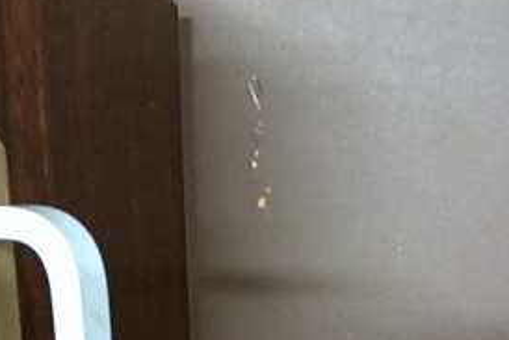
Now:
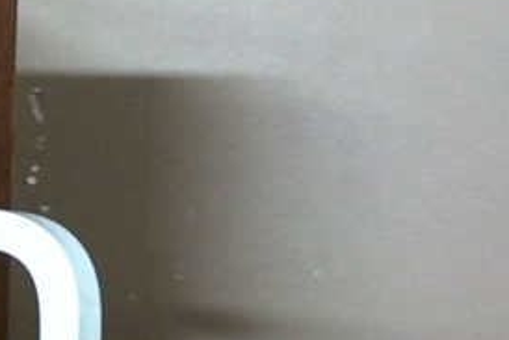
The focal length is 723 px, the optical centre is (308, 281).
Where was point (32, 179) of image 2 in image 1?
[254, 163]
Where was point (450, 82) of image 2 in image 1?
out of view
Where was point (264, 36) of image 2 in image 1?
[478, 3]
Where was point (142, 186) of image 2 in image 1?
[361, 162]
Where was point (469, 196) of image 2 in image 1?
out of view
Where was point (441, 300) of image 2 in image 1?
out of view
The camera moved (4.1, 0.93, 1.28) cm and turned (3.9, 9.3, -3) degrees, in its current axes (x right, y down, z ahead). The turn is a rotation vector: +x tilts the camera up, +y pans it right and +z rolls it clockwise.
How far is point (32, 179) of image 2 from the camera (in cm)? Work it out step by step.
Match in image 1: (254, 163)
Lens distortion: small
Without the rotation = (254, 163) rotated by (-3.9, -9.3, 3) degrees = (140, 205)
Disparity in x = 140 − 32 = 108 px
Pixels from centre = 140 − 308 = -168 px
Depth = (focal length × move right − pixels from centre × move ahead) / disparity = (723 × 4.1 − (-168) × 1.28) / 108 = (2964.3 − (-215.04)) / 108 = 3179.34 / 108 = 29.4 cm
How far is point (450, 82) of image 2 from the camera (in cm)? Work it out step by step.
Match in image 1: out of view, so can't triangulate
Estimated depth ≈ 26.9 cm
